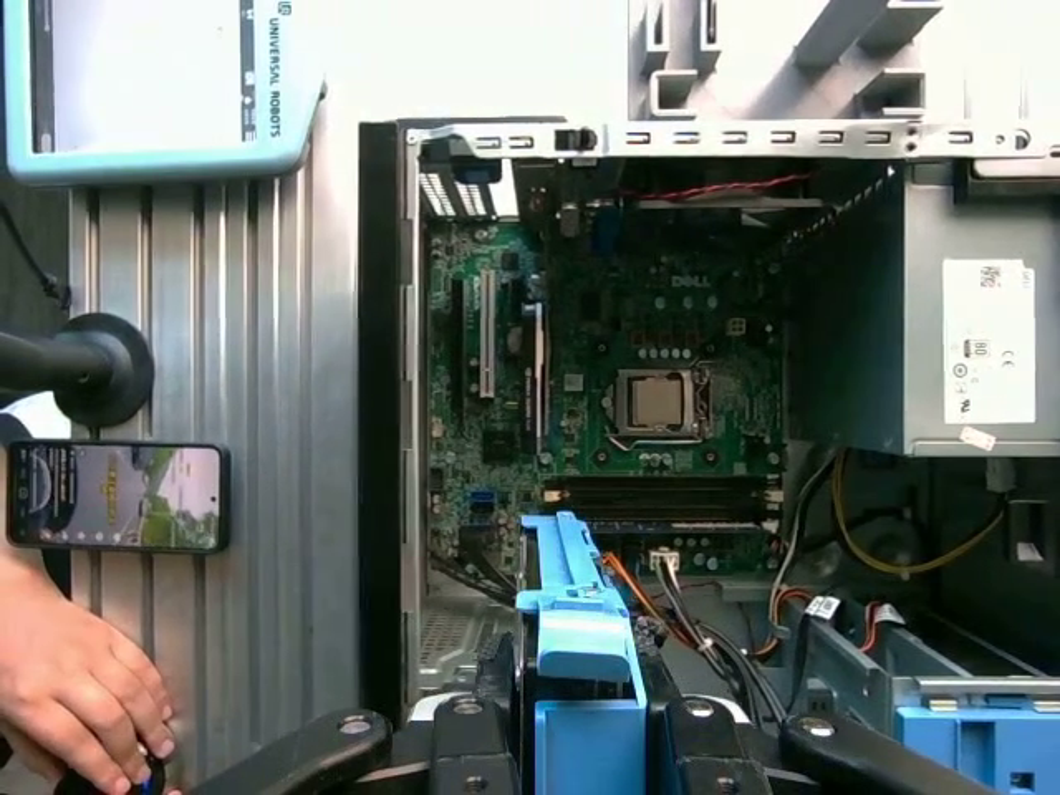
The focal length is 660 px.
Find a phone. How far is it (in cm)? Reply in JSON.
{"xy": [78, 496], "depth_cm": 46.7}
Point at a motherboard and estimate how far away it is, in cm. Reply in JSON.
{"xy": [608, 376], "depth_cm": 45.4}
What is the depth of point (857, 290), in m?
0.361
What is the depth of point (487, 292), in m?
0.446
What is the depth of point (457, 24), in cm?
47.0
